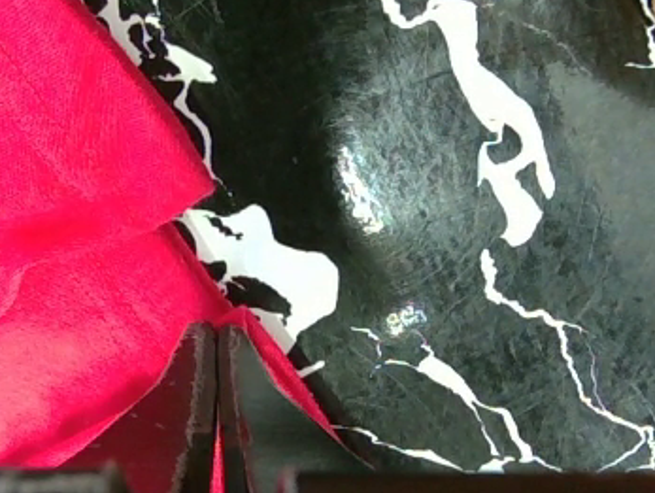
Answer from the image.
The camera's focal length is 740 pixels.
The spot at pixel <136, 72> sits 13.0cm from the camera.
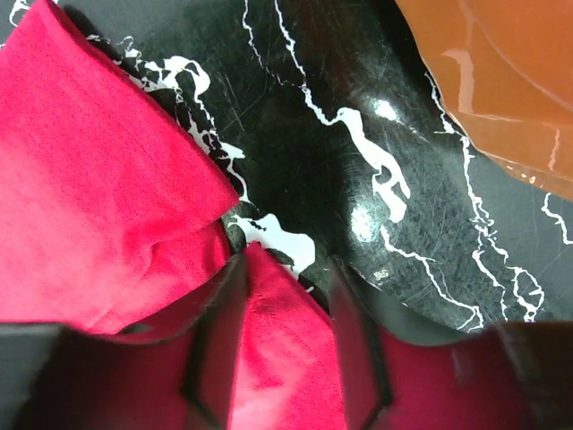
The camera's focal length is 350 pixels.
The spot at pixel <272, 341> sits 16.2cm from the camera.
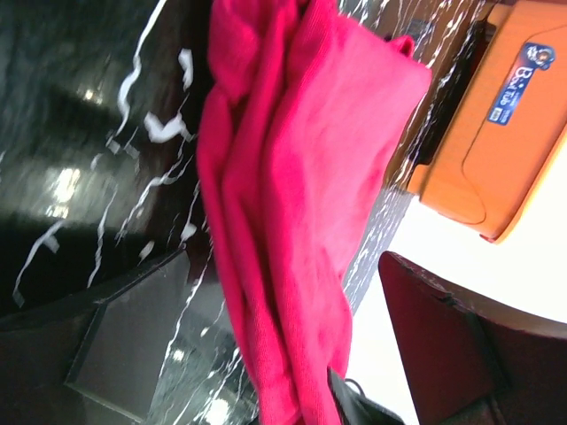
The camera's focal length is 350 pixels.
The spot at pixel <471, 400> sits 7.8cm from the camera.
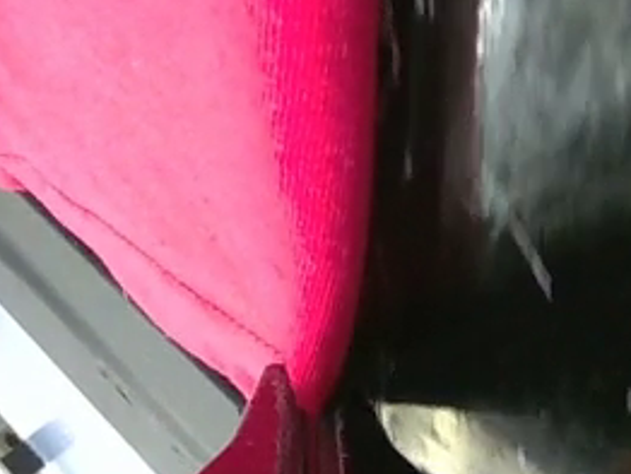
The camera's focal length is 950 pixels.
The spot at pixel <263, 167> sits 11.1cm from the camera.
